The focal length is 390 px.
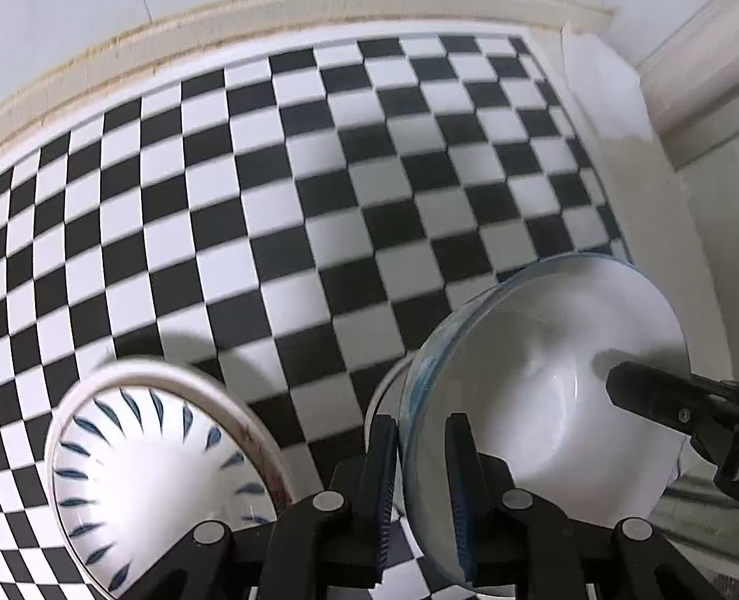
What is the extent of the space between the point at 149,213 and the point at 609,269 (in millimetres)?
309

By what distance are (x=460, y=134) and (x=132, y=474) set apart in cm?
37.4

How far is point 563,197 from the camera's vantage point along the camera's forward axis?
314 mm

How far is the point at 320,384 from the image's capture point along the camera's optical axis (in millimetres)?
264

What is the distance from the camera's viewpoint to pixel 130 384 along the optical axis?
0.210 metres

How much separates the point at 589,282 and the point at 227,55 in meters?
0.367

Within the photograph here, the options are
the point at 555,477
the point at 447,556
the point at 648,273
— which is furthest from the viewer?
the point at 648,273

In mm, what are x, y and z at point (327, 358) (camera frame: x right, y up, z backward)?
(-29, -40, -268)

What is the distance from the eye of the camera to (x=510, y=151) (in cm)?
31.7

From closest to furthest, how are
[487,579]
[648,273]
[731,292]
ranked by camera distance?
1. [487,579]
2. [648,273]
3. [731,292]

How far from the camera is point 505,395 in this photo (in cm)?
14.2

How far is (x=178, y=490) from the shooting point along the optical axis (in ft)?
0.728

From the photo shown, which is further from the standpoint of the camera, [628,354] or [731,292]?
[731,292]

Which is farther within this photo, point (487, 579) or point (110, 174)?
point (110, 174)

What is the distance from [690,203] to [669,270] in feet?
0.724

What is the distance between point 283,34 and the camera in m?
0.316

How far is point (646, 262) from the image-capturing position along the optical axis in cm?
31.4

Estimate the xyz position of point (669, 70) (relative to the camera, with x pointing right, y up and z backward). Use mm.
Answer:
(362, 303, -319)

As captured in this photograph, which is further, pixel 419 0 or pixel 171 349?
pixel 419 0

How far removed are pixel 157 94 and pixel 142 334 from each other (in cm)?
22.2

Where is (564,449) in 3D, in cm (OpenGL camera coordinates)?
(7.8, -6.0, -13.6)

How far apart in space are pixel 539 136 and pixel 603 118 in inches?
3.73

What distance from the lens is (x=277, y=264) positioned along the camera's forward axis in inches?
10.88
